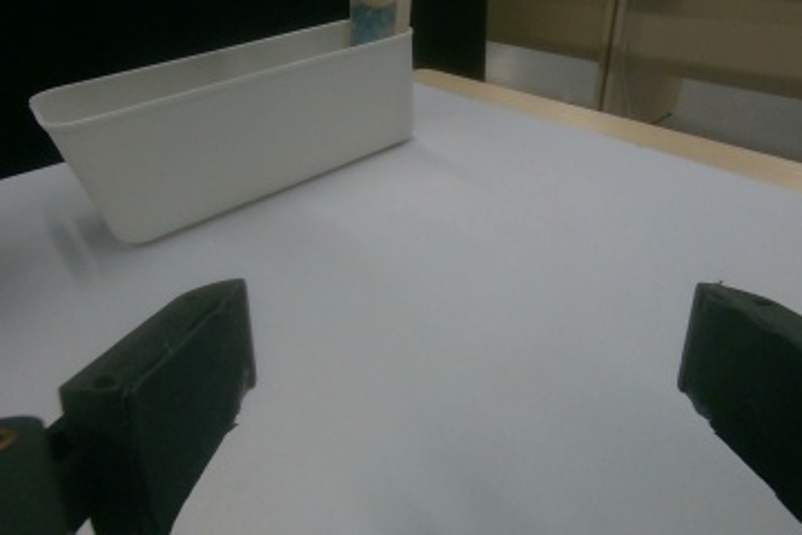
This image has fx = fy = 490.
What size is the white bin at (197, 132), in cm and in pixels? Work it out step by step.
Physical span: about 25.9 cm
Edges: (74, 170), (410, 92)
Span in the image = sqrt((410 - 74)^2 + (170 - 92)^2) = 345 px
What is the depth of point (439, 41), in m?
1.369
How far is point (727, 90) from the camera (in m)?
2.195
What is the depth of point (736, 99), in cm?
217.3
